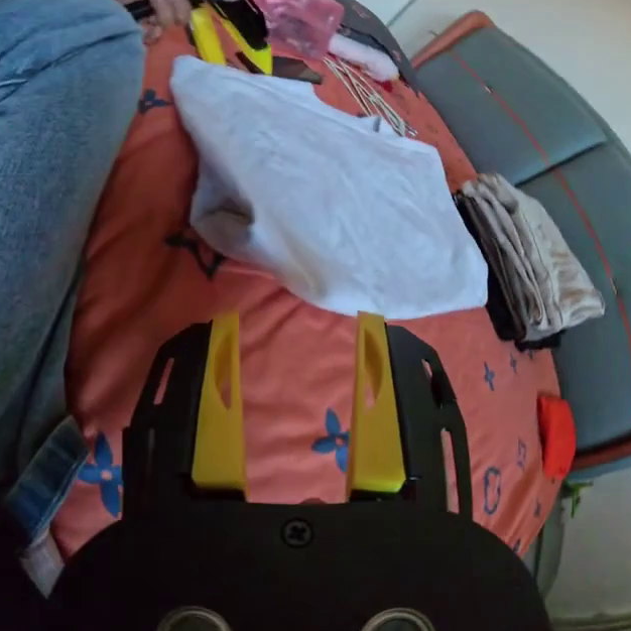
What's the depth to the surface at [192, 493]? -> around 5.5 cm
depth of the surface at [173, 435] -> around 6.5 cm
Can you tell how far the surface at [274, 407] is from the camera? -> around 20.7 cm
